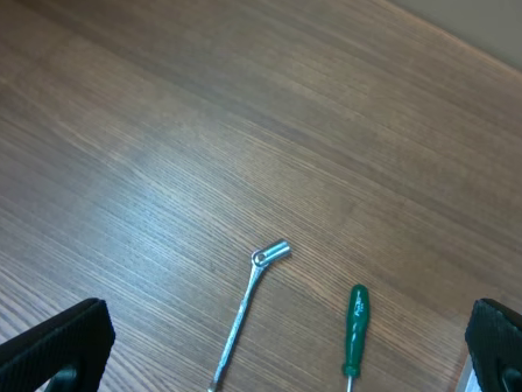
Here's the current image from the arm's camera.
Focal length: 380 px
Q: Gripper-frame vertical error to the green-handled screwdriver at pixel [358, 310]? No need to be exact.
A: 17 centimetres down
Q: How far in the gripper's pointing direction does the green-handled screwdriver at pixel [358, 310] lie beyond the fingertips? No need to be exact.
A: 18 centimetres
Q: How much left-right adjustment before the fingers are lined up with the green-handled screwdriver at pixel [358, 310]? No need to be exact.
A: 6 centimetres to the right
